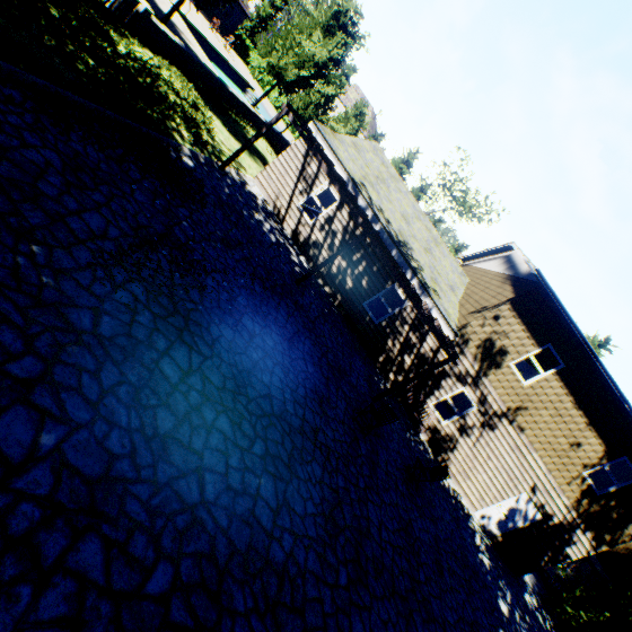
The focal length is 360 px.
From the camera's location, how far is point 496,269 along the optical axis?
2099 centimetres

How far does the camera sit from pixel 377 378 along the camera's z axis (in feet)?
47.8

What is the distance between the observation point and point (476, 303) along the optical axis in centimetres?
1655

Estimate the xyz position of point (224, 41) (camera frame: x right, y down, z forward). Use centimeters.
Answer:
(-975, -2915, 3707)

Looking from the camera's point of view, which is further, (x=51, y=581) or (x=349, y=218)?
(x=349, y=218)

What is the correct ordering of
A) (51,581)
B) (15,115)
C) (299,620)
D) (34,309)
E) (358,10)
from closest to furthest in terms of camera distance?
(51,581) < (34,309) < (299,620) < (15,115) < (358,10)

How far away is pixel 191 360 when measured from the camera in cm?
577

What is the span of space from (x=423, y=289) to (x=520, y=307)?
142 inches

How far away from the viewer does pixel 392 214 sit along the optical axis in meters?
16.9

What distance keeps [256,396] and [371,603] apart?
3.99m

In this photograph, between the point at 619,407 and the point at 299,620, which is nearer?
the point at 299,620

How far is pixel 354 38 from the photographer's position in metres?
20.7

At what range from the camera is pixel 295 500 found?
20.0 ft

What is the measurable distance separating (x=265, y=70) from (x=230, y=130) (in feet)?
22.6

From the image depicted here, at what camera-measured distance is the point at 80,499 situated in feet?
11.2

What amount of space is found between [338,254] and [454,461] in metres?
10.2

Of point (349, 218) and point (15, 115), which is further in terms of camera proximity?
point (349, 218)

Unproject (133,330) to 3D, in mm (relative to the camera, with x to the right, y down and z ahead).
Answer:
(-2582, 191, 5083)

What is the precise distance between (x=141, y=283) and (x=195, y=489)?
10.5 feet

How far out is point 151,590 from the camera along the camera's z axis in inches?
139

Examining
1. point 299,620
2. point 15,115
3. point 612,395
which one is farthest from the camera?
point 612,395

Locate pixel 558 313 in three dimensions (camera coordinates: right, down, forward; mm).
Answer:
(8933, -130, 13485)

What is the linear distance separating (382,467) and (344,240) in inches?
345
